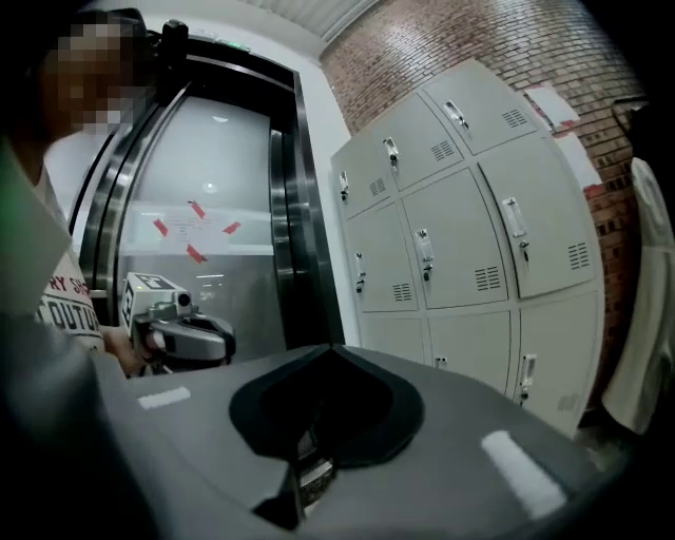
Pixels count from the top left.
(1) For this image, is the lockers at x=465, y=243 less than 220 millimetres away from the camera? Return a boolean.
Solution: false
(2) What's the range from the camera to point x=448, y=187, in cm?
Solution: Maybe 42.9 centimetres.
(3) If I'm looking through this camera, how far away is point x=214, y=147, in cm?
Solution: It's about 62.6 centimetres away.
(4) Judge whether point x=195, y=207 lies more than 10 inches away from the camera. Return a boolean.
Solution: true
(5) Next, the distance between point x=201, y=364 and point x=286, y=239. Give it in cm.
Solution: 73.9 centimetres or so.
